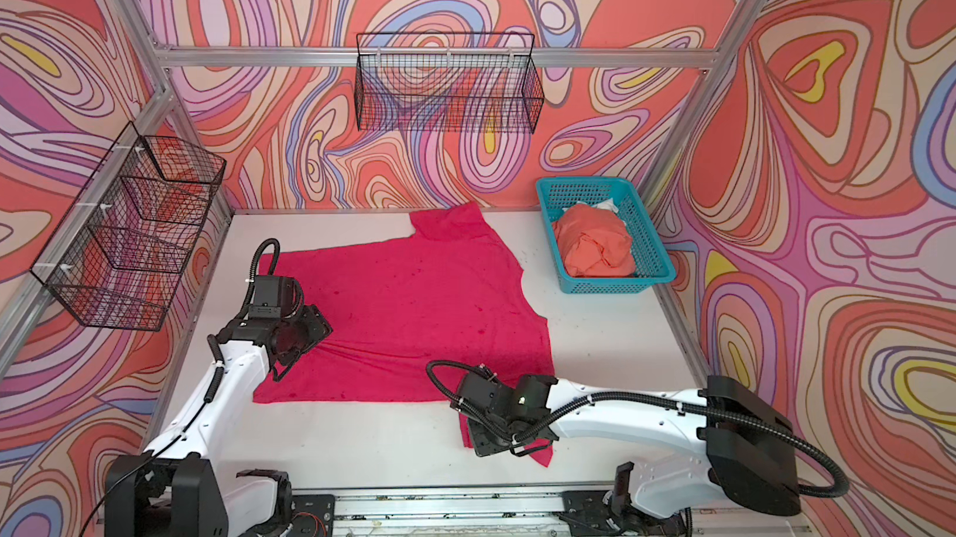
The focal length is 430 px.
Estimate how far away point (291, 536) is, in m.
0.724
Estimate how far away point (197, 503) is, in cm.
39.6
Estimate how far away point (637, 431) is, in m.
0.487
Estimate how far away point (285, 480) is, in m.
0.684
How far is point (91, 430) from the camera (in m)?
0.738
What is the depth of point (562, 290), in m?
1.069
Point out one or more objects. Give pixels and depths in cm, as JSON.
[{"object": "white cloth in basket", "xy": [611, 208], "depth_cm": 120.1}]
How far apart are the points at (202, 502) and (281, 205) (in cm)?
96.4
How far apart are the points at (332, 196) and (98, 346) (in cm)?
66.6
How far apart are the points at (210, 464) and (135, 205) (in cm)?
59.8
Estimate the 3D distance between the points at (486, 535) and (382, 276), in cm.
59.1
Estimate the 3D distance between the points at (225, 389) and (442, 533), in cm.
48.0
